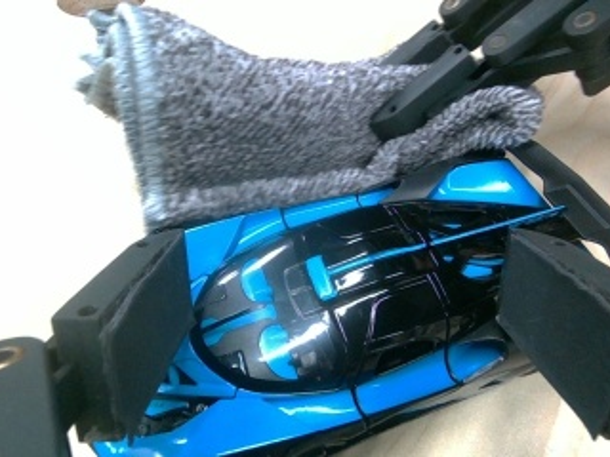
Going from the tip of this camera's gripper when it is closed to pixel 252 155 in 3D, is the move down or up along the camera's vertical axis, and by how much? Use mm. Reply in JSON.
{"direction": "up", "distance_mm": 29}

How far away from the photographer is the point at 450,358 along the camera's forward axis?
10.0 centimetres

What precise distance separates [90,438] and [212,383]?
1.32 inches

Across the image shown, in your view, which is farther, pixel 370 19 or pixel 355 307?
pixel 370 19

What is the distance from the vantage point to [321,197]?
0.13 meters

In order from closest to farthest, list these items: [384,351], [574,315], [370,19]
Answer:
[574,315]
[384,351]
[370,19]

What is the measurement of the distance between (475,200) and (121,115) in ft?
0.34

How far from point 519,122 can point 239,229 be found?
9.3 cm

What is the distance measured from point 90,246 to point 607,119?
23.6cm

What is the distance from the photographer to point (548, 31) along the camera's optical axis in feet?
0.39

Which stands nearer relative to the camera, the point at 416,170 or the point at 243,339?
the point at 243,339

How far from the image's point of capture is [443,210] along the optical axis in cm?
11.8

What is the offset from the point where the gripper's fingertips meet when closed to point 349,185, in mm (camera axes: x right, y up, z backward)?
(5, 21, -20)

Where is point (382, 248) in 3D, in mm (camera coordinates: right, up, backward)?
(20, -5, -108)

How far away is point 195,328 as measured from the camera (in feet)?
0.31

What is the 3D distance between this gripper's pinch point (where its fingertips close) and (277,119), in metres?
0.04

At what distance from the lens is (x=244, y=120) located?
0.12 metres

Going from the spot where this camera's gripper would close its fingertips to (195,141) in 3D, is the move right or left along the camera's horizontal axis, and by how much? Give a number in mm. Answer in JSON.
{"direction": "left", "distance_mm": 40}

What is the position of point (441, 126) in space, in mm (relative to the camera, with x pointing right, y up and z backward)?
(45, 33, -135)

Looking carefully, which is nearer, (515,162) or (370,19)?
(515,162)

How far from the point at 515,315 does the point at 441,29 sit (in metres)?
0.11

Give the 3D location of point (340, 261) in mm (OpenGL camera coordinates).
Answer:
(9, -9, -107)

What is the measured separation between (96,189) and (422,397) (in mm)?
132

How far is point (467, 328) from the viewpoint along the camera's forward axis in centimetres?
10.2

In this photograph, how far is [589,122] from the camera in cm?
19.7

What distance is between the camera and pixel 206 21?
229mm

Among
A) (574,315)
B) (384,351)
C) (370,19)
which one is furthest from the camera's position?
(370,19)
